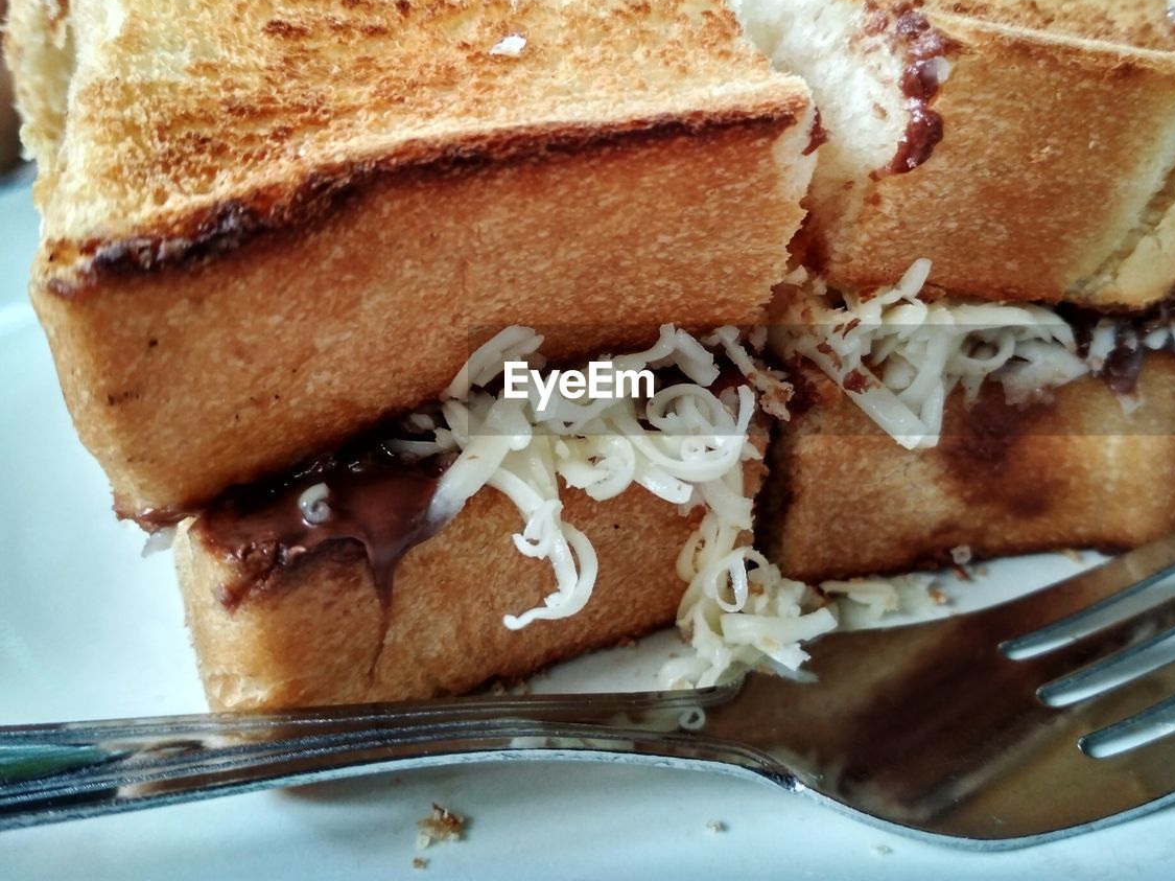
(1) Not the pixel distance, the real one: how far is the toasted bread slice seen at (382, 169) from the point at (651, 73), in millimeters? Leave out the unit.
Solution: 25
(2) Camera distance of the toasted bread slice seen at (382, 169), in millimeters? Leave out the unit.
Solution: 102
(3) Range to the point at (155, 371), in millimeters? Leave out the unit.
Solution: 98
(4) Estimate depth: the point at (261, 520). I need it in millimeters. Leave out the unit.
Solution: 107
